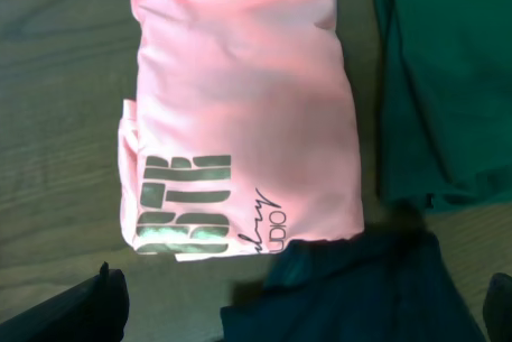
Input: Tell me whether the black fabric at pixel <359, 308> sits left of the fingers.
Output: No
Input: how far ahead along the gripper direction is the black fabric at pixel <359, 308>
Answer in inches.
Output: About 4.3 inches along the axis.
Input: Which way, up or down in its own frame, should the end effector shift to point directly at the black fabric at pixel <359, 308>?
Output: Move down.
